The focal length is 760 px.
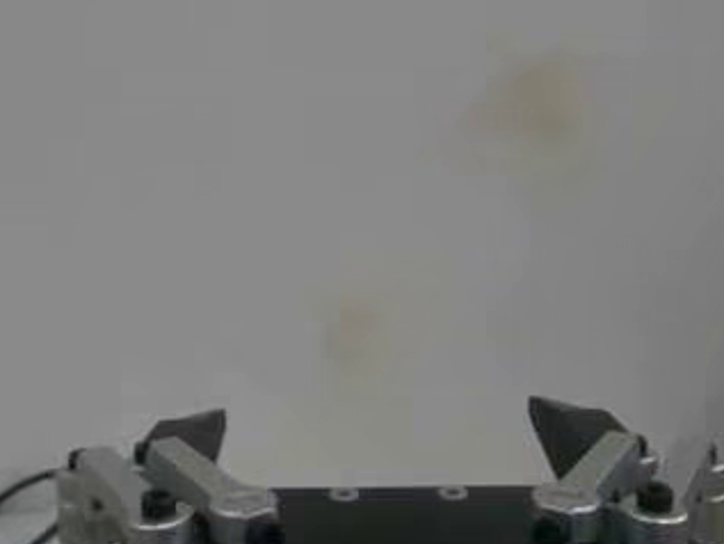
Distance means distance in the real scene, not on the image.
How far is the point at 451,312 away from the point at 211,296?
198 mm

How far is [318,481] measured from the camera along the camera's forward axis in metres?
0.649

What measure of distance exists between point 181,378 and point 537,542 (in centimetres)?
51.3

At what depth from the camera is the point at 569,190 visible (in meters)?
0.610

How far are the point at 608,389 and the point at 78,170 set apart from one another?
1.554 feet

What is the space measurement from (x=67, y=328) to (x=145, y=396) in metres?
0.085

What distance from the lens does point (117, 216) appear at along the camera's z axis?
23.63 inches

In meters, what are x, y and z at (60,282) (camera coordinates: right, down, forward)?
(-0.246, 0.008, 0.609)

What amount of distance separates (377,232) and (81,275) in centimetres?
24.4

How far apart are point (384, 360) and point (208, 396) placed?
0.150 metres

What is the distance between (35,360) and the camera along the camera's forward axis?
62.0cm

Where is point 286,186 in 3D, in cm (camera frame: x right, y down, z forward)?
(-6.1, -6.9, 60.0)

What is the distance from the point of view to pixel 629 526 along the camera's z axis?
0.151 meters

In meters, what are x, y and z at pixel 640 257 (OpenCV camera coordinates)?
(0.229, -0.013, 0.624)

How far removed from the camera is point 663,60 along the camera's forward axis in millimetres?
592

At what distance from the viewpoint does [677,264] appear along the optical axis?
2.055 feet

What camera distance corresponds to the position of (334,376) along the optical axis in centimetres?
63.3

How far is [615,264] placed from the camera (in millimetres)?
624
